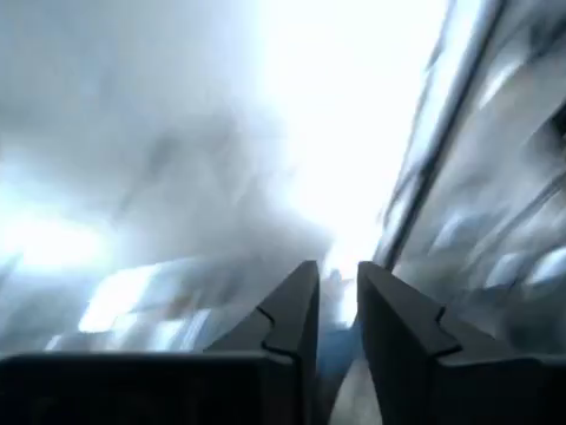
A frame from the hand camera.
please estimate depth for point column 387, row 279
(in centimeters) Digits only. 8.9
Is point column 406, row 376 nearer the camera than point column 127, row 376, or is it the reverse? point column 127, row 376
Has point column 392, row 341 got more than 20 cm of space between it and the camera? No
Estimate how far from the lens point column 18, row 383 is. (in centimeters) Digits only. 3.6
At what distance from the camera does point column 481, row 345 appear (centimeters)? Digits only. 5.9
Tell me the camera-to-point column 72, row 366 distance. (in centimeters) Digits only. 3.6
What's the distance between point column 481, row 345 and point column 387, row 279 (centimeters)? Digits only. 3.2
